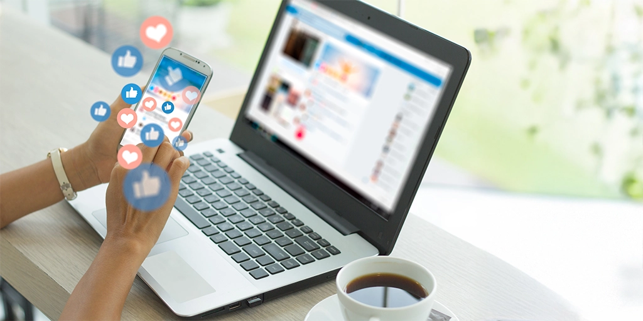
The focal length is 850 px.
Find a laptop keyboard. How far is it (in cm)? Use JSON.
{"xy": [246, 219], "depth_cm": 101.2}
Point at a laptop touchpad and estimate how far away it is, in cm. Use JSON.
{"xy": [164, 236], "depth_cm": 98.1}
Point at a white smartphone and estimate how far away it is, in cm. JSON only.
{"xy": [171, 91], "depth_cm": 98.8}
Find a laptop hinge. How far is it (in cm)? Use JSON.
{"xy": [299, 194], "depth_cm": 107.8}
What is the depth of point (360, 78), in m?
1.02
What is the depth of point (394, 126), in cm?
97.6
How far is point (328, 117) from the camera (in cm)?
105.1
